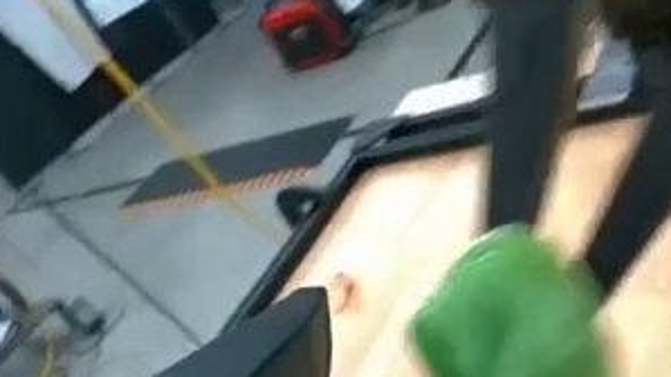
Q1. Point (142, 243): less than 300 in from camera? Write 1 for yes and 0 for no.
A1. 1

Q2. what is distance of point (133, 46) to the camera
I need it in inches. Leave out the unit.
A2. 237.9

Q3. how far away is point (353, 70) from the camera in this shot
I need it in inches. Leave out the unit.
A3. 166.2

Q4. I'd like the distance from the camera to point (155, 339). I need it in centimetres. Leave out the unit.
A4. 277.4

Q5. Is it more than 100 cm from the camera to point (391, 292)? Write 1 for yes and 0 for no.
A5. 0

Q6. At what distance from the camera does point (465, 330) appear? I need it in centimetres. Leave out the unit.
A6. 9.4

